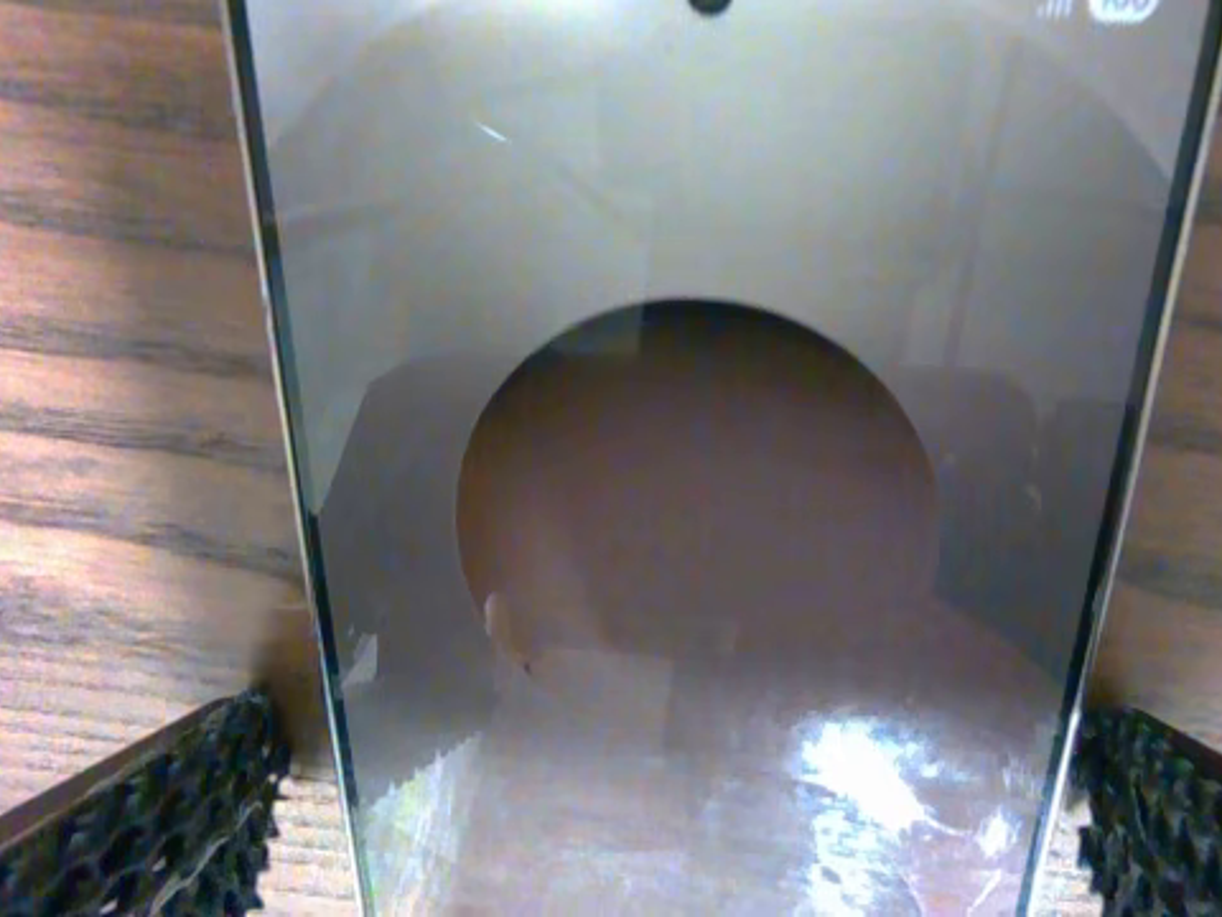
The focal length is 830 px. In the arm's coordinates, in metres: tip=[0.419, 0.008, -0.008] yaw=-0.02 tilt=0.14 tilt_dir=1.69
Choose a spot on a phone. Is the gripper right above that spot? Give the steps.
Phone: pixel (721, 383)
Where the gripper would land: (693, 752)
Offset right in the image: about 0.003 m
Offset up in the image: about 0.044 m
Image right, in the arm's axes = (cos(yaw), sin(yaw)) = (cos(-0.02), sin(-0.02)) = (1.000, -0.020)
Image up, in the arm's axes = (-sin(yaw), cos(yaw)) = (0.020, 1.000)
Move = offset right * image right + offset up * image up = 0.003 * (1.000, -0.020) + 0.044 * (0.020, 1.000) = (0.004, 0.044) m
New position = tip + move = (0.419, 0.008) + (0.004, 0.044) = (0.423, 0.052) m
Length of the move = sqrt(0.004^2 + 0.044^2) = 0.044 m
Lined up (within 0.02 m)? 0.044 >= 0.02, so no
